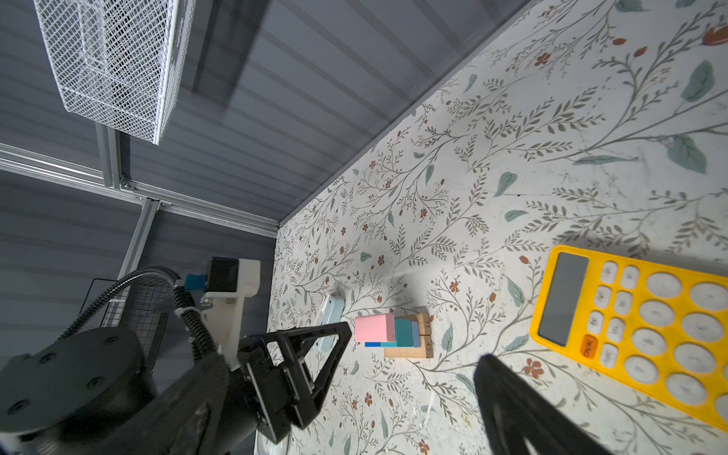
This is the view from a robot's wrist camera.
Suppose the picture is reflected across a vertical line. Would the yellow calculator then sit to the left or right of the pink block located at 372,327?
Left
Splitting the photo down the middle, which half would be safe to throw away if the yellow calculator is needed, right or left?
Left
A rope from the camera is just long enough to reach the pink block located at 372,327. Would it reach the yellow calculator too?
Yes
